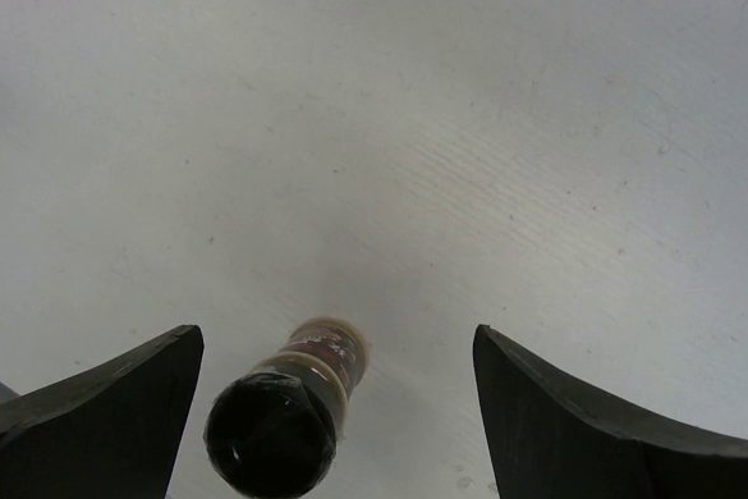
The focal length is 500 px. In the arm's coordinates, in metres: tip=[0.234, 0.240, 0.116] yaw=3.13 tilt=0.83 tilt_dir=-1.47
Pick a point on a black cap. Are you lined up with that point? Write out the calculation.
Black cap: at (284, 420)
Where the gripper would land if lowered vertically: (369, 303)
Offset right in the picture ≈ -0.014 m
Offset up in the picture ≈ -0.024 m
Picture right, in the arm's axes = (cos(yaw), sin(yaw)) = (cos(3.13), sin(3.13)) = (-1.000, 0.012)
Picture up, in the arm's axes = (-sin(yaw), cos(yaw)) = (-0.012, -1.000)
Move = offset right × picture right + offset up × picture up = -0.014 × (-1.000, 0.012) + (-0.024) × (-0.012, -1.000) = (0.014, 0.024) m
New position = tip + move = (0.234, 0.240) + (0.014, 0.024) = (0.248, 0.264) m
Length of the move = √(0.014² + 0.024²) = 0.028 m
Lined up (within 0.02 m)? 0.028 ≥ 0.02, so no
